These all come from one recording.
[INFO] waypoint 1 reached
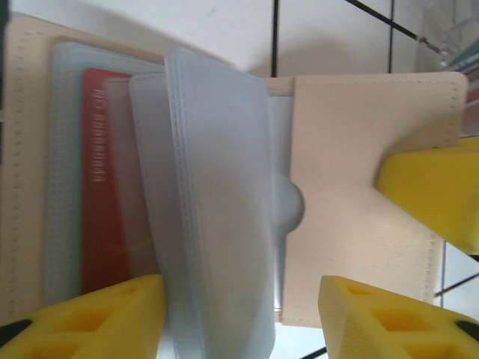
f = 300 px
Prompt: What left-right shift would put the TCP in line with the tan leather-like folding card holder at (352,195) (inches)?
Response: Right: 1.8 inches.

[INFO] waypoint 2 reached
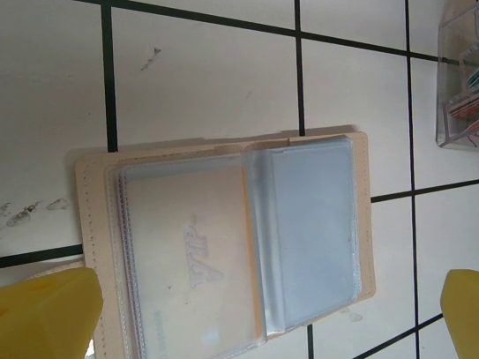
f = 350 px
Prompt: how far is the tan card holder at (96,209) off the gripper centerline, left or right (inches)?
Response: Left: 2.7 inches.

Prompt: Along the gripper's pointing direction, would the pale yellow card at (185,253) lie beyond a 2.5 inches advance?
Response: No.

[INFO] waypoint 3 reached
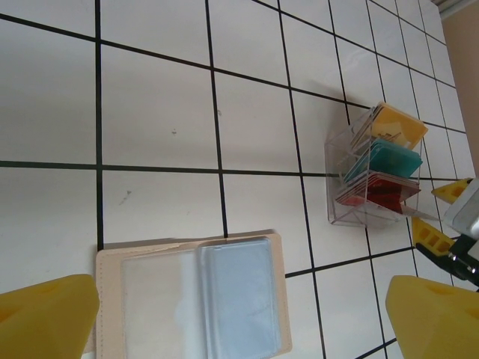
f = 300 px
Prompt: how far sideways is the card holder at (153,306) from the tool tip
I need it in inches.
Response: Left: 2.4 inches.

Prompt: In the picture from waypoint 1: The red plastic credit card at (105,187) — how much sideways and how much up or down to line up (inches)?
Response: Left: 1.6 inches / up: 1.2 inches.

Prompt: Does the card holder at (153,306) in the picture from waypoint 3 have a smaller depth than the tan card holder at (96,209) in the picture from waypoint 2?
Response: No.

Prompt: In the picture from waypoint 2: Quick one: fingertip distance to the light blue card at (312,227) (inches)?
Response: 3.9 inches.

